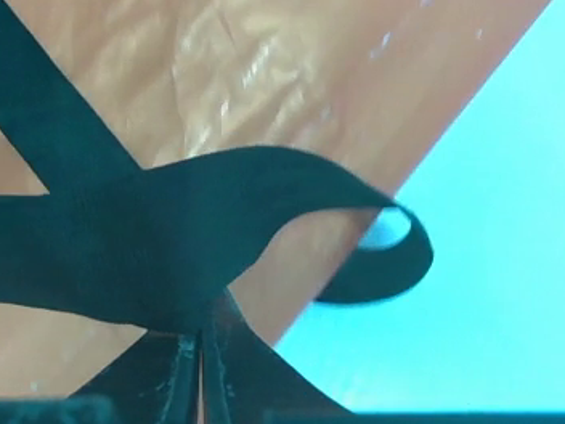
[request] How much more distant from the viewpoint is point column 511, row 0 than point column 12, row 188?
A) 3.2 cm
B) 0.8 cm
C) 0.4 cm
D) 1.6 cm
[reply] A
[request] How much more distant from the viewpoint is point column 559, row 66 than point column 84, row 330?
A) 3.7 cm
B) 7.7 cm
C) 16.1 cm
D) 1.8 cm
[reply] B
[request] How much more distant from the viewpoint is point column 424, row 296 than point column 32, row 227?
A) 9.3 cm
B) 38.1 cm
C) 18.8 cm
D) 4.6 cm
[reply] D
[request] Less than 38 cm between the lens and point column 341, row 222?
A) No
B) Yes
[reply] B
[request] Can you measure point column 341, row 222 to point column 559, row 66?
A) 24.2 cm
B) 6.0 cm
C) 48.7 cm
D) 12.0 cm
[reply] D
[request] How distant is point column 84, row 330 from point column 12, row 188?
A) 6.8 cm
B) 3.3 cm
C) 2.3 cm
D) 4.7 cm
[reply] D
